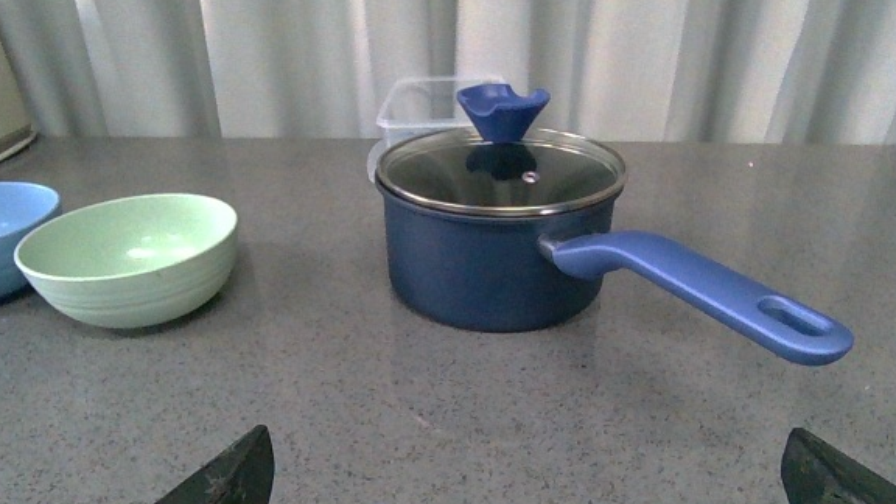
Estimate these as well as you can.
Relative to the long blue handle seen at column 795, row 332, tell me if the green bowl seen at column 120, row 280 is right or left in the image.
Answer:
left
Compared with the green bowl seen at column 120, row 280, is the long blue handle farther from the camera or closer to it?
Answer:
closer
